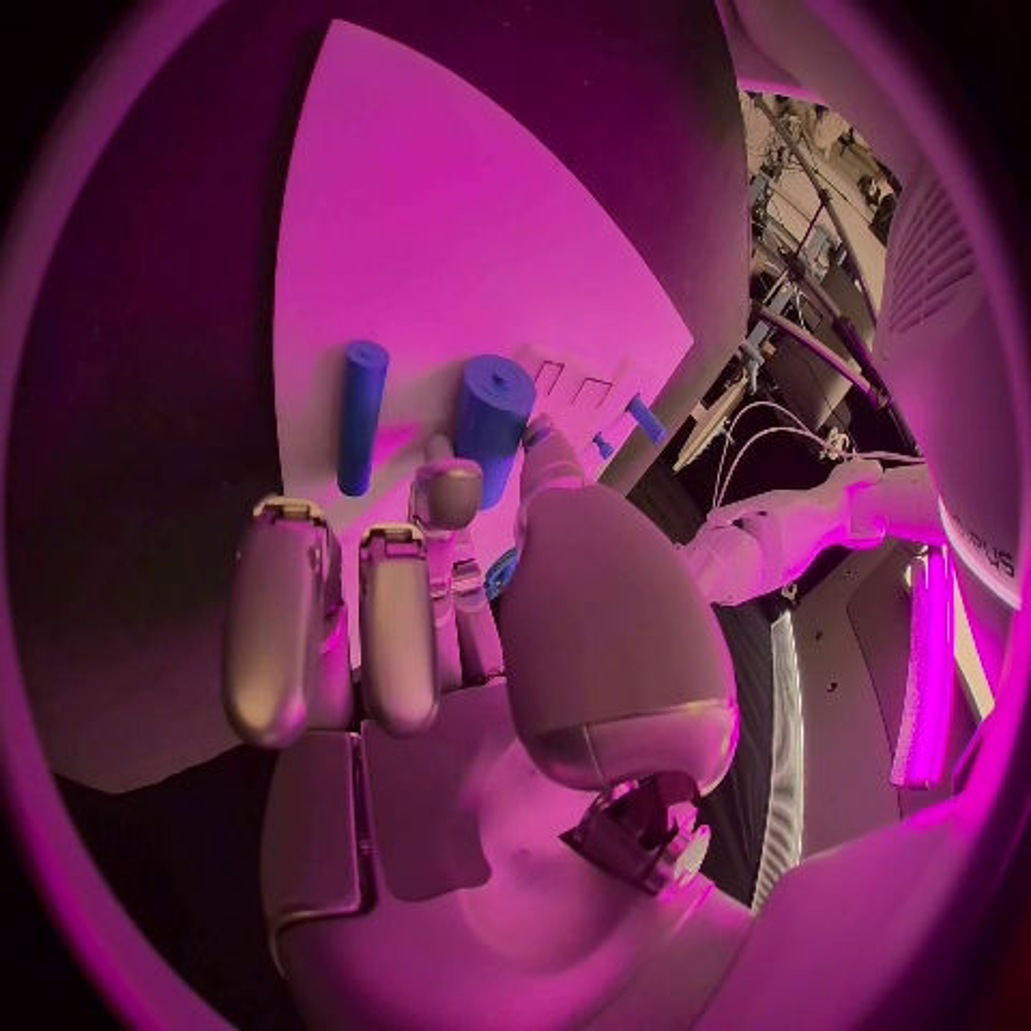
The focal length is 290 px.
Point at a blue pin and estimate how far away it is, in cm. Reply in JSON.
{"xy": [361, 415], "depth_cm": 8.9}
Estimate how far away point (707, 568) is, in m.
0.317
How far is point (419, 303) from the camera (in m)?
0.091
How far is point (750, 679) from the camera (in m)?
1.499
